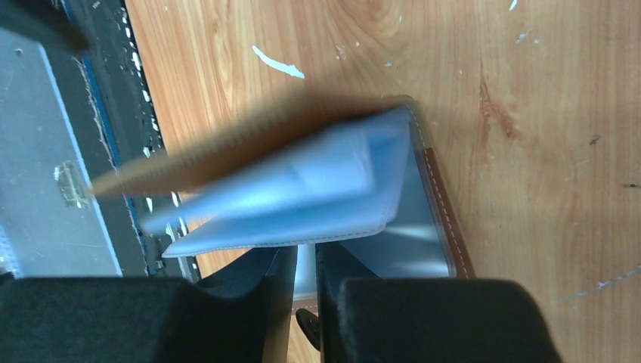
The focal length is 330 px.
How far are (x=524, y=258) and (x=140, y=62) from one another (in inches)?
9.64

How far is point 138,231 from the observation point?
27.3cm

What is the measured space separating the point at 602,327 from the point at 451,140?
87 millimetres

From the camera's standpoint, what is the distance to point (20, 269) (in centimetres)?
49.5

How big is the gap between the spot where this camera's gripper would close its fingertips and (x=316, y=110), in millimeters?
53

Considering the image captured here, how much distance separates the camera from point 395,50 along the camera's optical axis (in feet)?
0.422

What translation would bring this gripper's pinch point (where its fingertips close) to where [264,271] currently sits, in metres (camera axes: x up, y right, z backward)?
(-0.004, -0.008, 0.065)

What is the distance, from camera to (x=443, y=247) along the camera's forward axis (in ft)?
0.454

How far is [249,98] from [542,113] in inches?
5.20

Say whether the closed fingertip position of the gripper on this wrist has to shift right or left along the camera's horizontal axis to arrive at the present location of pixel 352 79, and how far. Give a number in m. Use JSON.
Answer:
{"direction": "right", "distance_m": 0.021}

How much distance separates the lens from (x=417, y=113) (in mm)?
131

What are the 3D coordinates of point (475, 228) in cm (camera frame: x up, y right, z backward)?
(-2.0, 6.4, -13.2)

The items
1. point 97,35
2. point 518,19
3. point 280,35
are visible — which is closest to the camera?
point 518,19

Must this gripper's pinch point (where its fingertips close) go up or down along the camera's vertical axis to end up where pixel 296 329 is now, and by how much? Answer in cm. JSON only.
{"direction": "down", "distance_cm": 7.6}

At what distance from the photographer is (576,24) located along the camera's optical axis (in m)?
0.099

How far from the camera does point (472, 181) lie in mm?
127

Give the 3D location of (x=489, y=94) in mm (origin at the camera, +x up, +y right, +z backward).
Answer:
(30, 62, -116)

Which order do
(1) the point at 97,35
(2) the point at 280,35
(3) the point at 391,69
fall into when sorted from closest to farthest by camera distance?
(3) the point at 391,69 < (2) the point at 280,35 < (1) the point at 97,35

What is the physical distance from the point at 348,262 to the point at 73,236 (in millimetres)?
381

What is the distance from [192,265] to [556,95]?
245 mm

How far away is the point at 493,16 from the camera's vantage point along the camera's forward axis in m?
0.109

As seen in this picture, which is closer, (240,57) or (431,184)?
(431,184)

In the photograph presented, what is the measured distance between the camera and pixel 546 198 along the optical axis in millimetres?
116

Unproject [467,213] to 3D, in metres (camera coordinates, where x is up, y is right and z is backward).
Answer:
(-0.014, 0.061, -0.132)

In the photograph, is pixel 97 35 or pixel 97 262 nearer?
pixel 97 35

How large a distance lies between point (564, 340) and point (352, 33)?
0.149 metres
